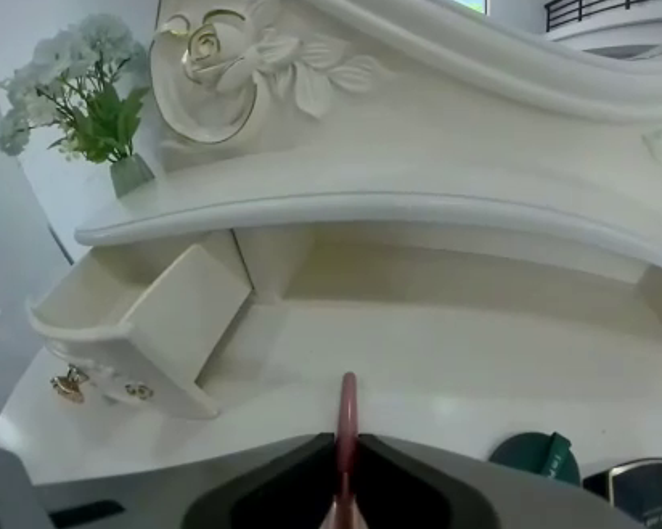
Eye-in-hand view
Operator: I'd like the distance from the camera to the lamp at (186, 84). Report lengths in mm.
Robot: not found
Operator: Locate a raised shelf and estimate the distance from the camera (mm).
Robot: (389, 211), 102 mm
